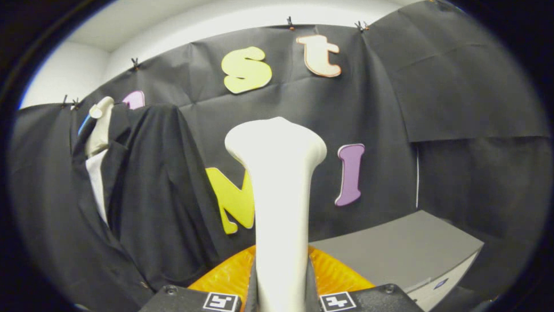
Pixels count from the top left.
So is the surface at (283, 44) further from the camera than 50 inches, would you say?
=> no
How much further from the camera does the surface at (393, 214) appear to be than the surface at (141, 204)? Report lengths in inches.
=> 16.6 inches
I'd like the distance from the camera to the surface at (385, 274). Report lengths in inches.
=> 9.2 inches
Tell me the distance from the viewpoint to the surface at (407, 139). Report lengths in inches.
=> 25.5 inches
